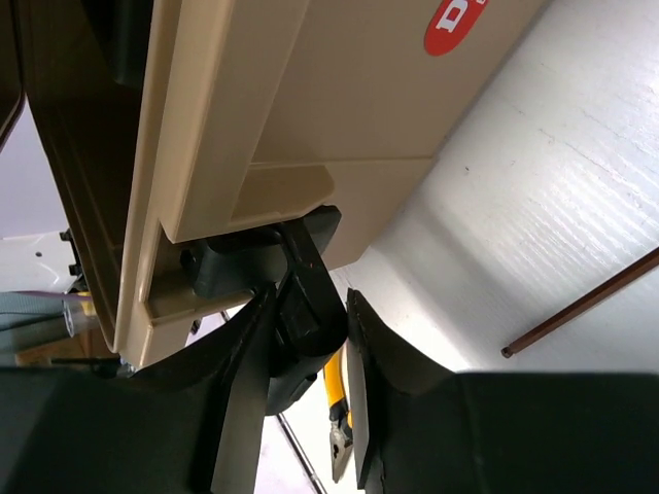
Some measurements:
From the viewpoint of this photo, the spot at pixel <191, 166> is 10.8 cm away.
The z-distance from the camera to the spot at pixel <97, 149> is 28.8 cm.
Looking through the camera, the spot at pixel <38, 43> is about 26.0 cm away.
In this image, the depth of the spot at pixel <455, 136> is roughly 23.1 cm.
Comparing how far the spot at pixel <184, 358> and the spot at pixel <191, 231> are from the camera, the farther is the spot at pixel <191, 231>.
